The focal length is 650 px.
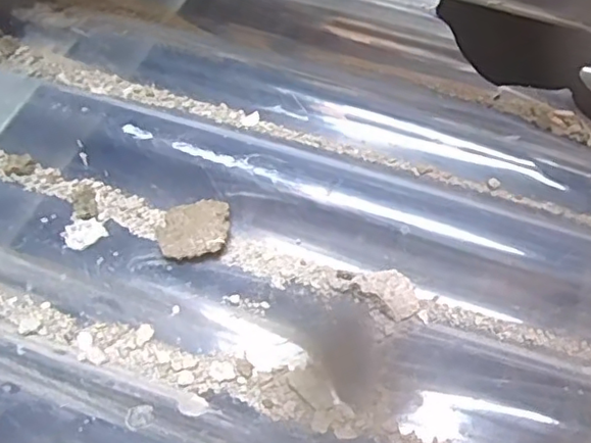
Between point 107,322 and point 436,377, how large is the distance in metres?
0.154

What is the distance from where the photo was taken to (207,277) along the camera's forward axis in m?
0.317

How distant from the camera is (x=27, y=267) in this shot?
1.045ft

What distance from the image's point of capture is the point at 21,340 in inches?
11.69

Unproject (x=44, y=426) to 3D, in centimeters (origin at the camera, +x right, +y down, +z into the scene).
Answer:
(-10.1, 8.2, 26.5)

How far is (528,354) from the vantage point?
0.991 feet

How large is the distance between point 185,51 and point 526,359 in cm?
26.5

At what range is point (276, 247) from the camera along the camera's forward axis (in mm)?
334

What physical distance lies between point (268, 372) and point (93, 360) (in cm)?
7.8

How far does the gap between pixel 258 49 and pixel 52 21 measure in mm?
131

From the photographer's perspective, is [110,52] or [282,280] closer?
[282,280]

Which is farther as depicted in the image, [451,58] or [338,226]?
[451,58]

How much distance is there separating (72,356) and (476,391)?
18.1 centimetres

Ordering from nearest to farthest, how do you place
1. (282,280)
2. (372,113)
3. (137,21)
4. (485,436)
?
(485,436), (282,280), (372,113), (137,21)

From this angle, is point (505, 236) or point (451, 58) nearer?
point (505, 236)

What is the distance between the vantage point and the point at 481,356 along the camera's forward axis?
0.300m

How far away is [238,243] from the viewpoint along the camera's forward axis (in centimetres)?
33.4

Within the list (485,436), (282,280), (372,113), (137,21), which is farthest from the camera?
(137,21)

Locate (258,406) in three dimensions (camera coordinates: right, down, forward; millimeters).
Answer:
(-16, 81, 286)

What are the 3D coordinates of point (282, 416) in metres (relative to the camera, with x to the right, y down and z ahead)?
(-0.006, 0.085, 0.283)

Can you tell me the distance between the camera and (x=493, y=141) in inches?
14.47

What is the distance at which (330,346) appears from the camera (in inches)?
11.89

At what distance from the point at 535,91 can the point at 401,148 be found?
10.6 centimetres
